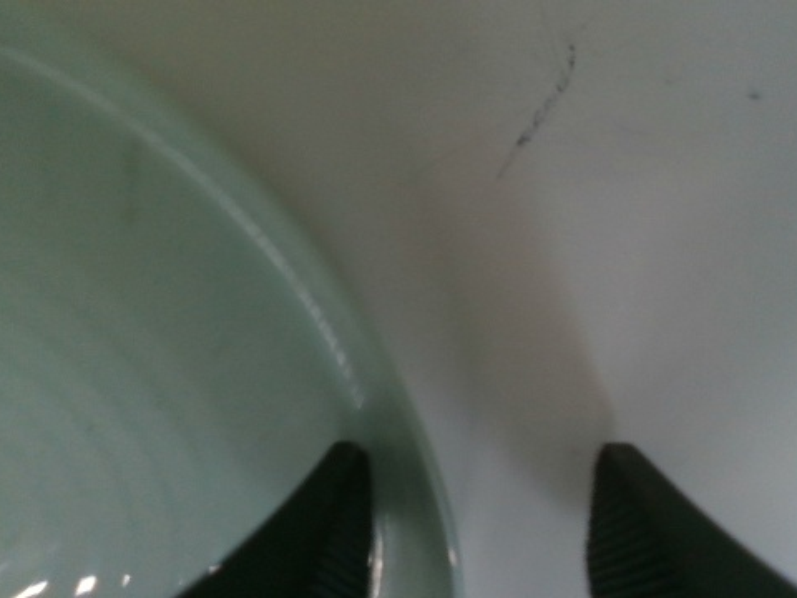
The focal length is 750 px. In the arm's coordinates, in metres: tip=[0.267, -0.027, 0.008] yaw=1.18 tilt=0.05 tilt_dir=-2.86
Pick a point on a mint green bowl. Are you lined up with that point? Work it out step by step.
Mint green bowl: at (110, 333)
Where the gripper would land: (478, 483)
Gap right in the image ≈ -0.056 m
Gap up in the image ≈ 0.029 m
Image right, in the arm's axes = (cos(yaw), sin(yaw)) = (cos(1.18), sin(1.18)) = (0.381, 0.925)
Image up, in the arm's axes = (-sin(yaw), cos(yaw)) = (-0.925, 0.381)
Move = gap right × image right + gap up × image up = -0.056 × (0.381, 0.925) + 0.029 × (-0.925, 0.381) = (-0.048, -0.041) m
Goal = tip + move = (0.267, -0.027) + (-0.048, -0.041) = (0.219, -0.068) m
Distance to move = √((-0.048)² + (-0.041)²) = 0.063 m
Lined up (within 0.02 m)? 0.063 ≥ 0.02, so no
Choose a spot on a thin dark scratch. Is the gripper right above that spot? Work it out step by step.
Thin dark scratch: at (523, 140)
Where the gripper would land: (478, 483)
Gap right in the image ≈ 0.006 m
Gap up in the image ≈ 0.057 m
Image right, in the arm's axes = (cos(yaw), sin(yaw)) = (cos(1.18), sin(1.18)) = (0.381, 0.925)
Image up, in the arm's axes = (-sin(yaw), cos(yaw)) = (-0.925, 0.381)
Move = gap right × image right + gap up × image up = 0.006 × (0.381, 0.925) + 0.057 × (-0.925, 0.381) = (-0.050, 0.027) m
Goal = tip + move = (0.267, -0.027) + (-0.050, 0.027) = (0.217, 0.000) m
Distance to move = √((-0.050)² + 0.027²) = 0.057 m
Lined up (within 0.02 m)? 0.057 ≥ 0.02, so no
